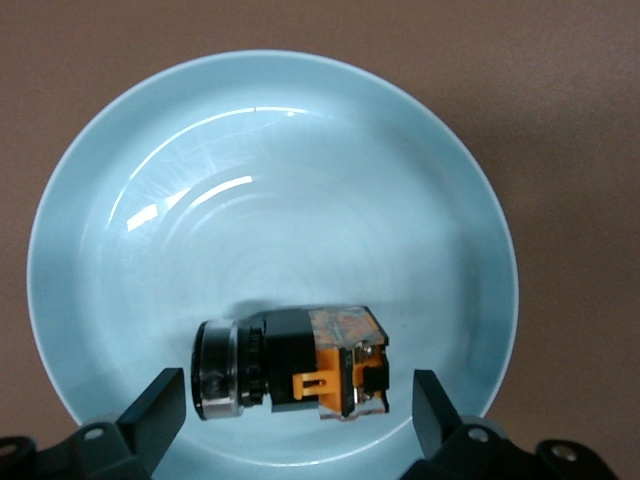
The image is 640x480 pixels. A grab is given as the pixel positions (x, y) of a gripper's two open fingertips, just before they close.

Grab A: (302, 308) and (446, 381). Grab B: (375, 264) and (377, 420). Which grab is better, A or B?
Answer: B

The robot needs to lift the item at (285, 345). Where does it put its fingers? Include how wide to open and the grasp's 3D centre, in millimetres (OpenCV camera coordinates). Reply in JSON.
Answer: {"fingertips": [[287, 266], [301, 428]], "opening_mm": 69, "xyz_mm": [-11, 42, 154]}

